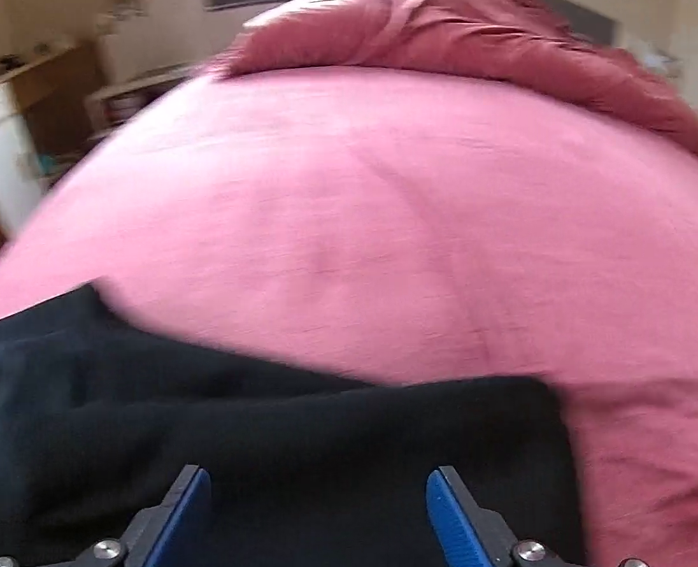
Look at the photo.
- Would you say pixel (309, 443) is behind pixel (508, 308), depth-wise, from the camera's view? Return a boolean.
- False
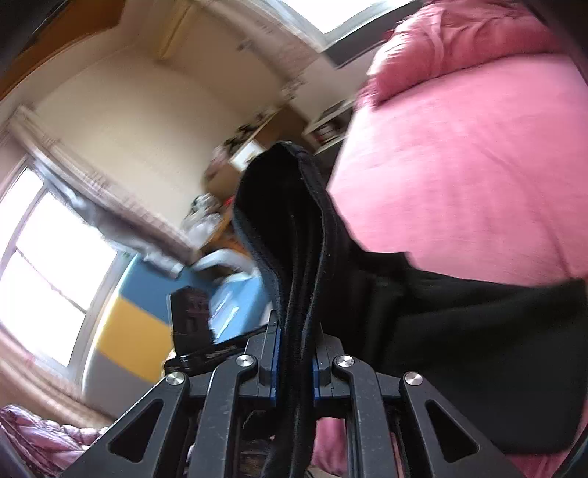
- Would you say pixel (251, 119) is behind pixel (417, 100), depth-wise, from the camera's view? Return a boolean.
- True
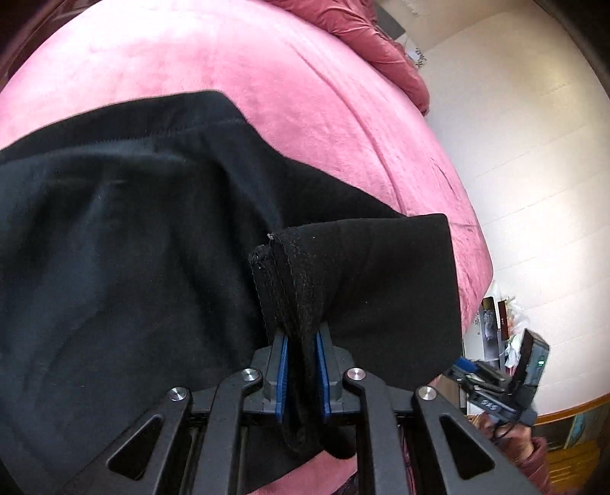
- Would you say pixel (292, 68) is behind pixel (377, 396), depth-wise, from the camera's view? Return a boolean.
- True
